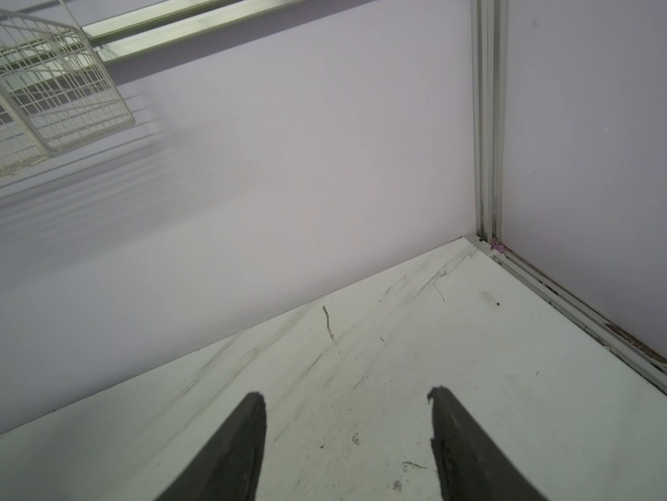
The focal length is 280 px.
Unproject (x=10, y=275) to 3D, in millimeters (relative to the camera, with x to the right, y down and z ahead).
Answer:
(-423, 30, 387)

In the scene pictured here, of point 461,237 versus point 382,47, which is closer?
point 382,47

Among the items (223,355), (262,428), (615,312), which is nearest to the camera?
(262,428)

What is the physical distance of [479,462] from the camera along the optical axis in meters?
0.062

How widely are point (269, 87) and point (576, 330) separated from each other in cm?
45.1

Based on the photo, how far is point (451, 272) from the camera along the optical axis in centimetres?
43.6

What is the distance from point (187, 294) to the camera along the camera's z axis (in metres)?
0.451

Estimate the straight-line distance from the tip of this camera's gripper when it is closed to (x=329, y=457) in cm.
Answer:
24.9

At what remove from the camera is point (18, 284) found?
0.394 meters

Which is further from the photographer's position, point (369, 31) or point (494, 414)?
point (369, 31)

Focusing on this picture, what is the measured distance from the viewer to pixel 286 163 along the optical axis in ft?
1.296

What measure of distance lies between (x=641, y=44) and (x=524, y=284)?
27.5cm

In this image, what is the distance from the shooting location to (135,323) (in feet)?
1.489

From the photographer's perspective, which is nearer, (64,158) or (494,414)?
(494,414)

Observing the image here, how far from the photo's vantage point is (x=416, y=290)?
1.413ft

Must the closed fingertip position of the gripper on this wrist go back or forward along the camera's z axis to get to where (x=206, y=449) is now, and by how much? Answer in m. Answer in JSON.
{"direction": "back", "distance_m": 0.024}

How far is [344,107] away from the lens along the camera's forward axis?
0.377 m

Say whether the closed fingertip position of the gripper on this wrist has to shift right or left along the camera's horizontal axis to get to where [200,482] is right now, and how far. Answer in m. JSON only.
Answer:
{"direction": "left", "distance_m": 0.031}

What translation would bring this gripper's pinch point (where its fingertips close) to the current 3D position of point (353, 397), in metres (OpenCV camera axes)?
(0.021, 0.113, 0.238)

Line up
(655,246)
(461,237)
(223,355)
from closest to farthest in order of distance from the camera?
(655,246) → (223,355) → (461,237)

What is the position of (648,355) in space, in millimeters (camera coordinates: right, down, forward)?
(352, 110, 303)

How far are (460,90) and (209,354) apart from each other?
1.762 feet

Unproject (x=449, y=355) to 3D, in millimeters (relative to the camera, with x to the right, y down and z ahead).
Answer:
(141, 118, 337)

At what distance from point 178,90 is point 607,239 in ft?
1.725

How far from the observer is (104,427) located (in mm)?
412

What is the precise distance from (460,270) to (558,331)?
14.4cm

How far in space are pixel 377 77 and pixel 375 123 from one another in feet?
0.178
